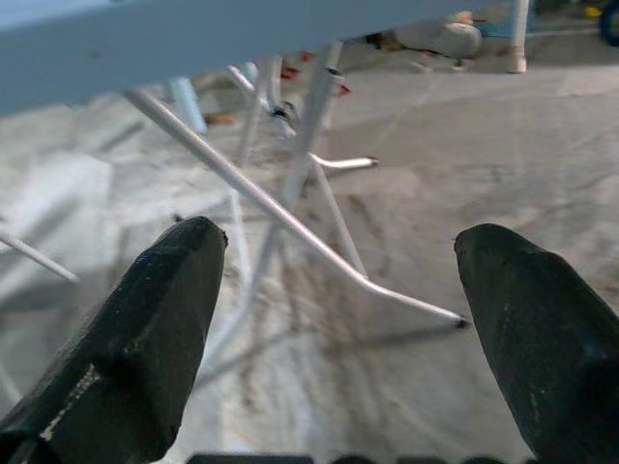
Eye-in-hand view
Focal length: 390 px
The distance from the camera to the surface at [556, 196] exceeds that to the surface at [211, 156] by 20.8 inches.
For the surface at [445, 347] versus the surface at [493, 270], the deeper object is the surface at [445, 347].
Between the surface at [424, 248] and the surface at [136, 268], the object deeper in the scene is the surface at [424, 248].
The photo places the surface at [382, 215] at a depth of 41.2 inches.
